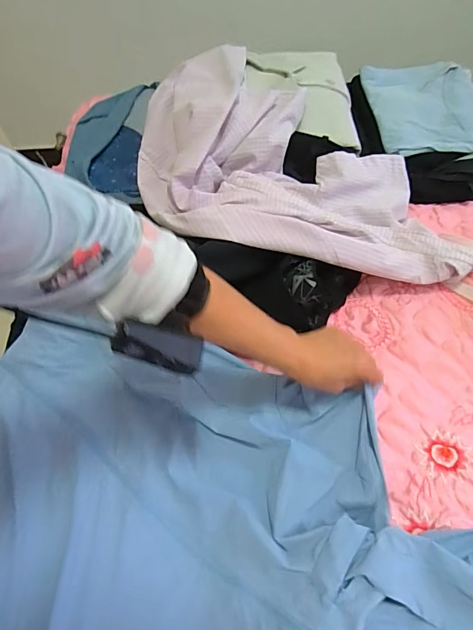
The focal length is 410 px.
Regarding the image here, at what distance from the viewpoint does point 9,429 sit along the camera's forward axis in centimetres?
57.4

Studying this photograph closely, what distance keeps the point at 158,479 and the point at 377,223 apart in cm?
50.0

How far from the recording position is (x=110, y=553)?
0.47 m

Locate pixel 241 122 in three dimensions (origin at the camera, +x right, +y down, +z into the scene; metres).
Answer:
(0.014, -0.312, 0.667)

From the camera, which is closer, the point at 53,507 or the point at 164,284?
the point at 164,284

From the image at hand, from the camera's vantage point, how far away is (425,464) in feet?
1.61

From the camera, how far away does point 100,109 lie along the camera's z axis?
3.206 feet

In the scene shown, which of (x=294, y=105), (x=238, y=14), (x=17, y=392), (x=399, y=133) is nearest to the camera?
(x=17, y=392)

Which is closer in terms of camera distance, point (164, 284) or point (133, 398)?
point (164, 284)

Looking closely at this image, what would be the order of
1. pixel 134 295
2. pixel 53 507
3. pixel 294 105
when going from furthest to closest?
pixel 294 105 > pixel 53 507 > pixel 134 295

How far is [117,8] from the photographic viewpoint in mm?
894

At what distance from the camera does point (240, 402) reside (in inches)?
20.77

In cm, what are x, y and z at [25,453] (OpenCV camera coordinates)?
(-27.0, 18.2, 55.3)

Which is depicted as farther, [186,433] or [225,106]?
[225,106]

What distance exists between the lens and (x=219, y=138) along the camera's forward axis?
0.66 m

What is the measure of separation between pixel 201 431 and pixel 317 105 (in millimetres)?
594

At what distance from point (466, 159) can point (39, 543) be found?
2.969ft

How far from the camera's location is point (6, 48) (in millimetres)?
1168

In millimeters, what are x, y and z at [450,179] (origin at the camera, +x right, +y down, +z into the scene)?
(407, -253, 739)

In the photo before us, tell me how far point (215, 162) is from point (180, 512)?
503 mm

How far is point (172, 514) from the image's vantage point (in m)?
0.49

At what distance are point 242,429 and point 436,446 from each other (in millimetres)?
249

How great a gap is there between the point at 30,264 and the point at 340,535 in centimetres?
38.3
